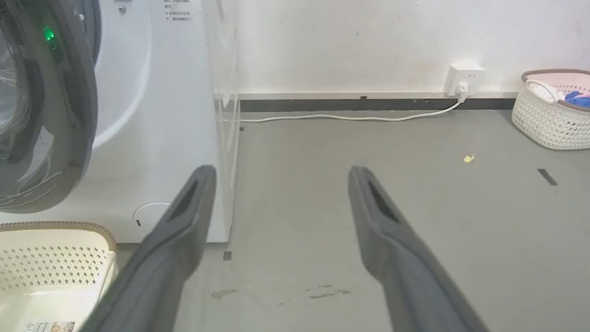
The z-distance from the camera to the spot at (129, 14) is 38.6 cm.
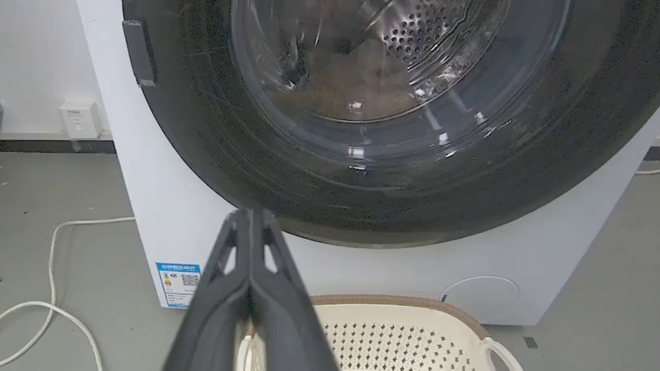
The z-distance from the camera to the door @ (420, 53) is 44.6 cm.
